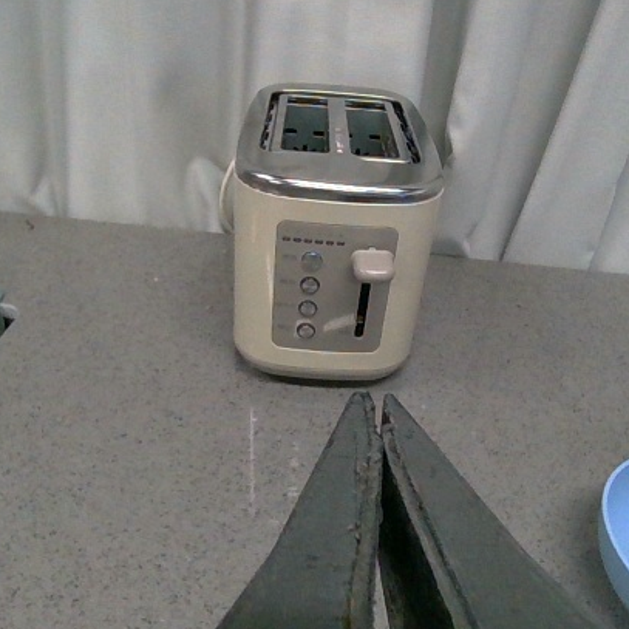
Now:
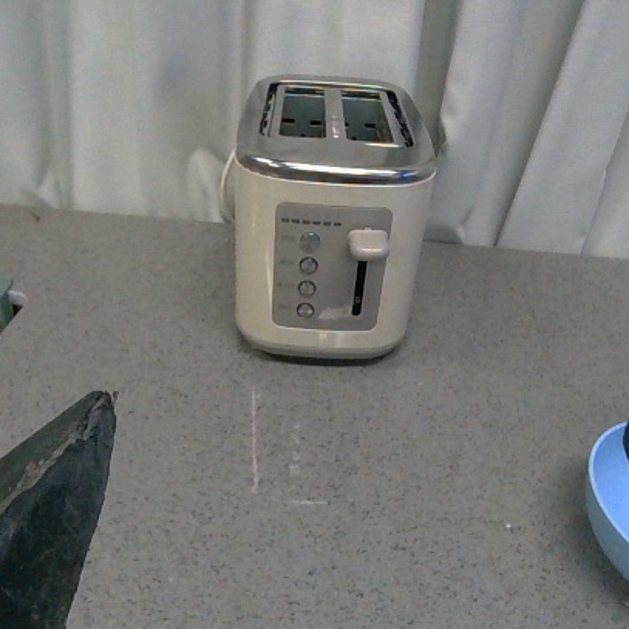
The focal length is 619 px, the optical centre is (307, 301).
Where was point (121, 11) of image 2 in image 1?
[119, 16]
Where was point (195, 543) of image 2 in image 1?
[188, 579]
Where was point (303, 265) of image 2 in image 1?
[304, 284]
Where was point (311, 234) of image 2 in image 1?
[313, 253]
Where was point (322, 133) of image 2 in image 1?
[325, 146]
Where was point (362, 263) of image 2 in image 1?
[366, 285]
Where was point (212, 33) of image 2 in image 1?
[213, 39]
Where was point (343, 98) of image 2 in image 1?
[347, 108]
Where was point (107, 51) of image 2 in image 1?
[104, 57]
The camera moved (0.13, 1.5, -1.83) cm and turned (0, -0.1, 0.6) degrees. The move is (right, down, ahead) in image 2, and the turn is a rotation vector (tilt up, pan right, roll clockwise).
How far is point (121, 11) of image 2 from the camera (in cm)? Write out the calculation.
Same point in image 1: (119, 16)
Lens distortion: small
Without the rotation = (119, 16) rotated by (0, 0.1, -0.6) degrees = (117, 18)
Parallax in y = 18 - 11 = 7 px, too small to triangulate
Estimated depth: about 63.3 cm
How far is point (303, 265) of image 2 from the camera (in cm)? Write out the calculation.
Same point in image 1: (304, 284)
Lens distortion: small
Without the rotation = (304, 284) rotated by (0, 0.1, -0.6) degrees = (305, 284)
Parallax in y = 284 - 265 = 19 px
Pixels from centre = 284 - 301 = -17 px
Depth = (focal length * move down - pixels from centre * move ahead) / parallax = (619 * 1.5 - (-17) * (-1.83)) / 19 = (928.5 - 31.11) / 19 = 897.39 / 19 = 47.2 cm
